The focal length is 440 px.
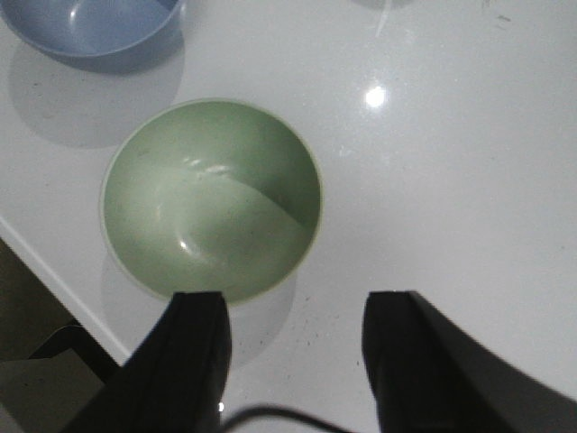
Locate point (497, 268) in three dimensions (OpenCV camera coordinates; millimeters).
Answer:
(149, 44, 315)

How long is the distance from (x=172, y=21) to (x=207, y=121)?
0.08 meters

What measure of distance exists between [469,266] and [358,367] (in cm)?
10.6

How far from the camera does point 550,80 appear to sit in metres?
0.36

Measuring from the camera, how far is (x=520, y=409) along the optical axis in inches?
2.66

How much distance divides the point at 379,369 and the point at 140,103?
308 millimetres

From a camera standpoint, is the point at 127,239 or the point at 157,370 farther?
the point at 127,239

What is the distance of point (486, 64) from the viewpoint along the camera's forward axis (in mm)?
361

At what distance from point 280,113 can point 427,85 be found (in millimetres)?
119

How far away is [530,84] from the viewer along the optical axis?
35.6 centimetres

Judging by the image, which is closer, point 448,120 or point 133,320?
point 133,320

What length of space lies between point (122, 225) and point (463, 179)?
243 mm

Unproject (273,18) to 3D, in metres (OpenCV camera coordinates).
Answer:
(-0.010, -0.155, 0.370)

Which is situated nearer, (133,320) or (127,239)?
(127,239)

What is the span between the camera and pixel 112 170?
26.5 centimetres

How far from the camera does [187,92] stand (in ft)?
1.15

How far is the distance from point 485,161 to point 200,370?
1.021 feet

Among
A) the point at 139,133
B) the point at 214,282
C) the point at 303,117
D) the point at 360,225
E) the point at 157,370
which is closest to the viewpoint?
the point at 157,370

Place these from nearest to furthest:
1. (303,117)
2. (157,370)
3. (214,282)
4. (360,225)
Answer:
(157,370)
(214,282)
(360,225)
(303,117)

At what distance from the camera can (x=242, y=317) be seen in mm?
303

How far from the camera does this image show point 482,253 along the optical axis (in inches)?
12.52

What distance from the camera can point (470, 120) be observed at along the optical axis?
347 millimetres

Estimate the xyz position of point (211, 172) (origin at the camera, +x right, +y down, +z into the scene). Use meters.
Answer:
(-0.052, -0.023, 0.313)
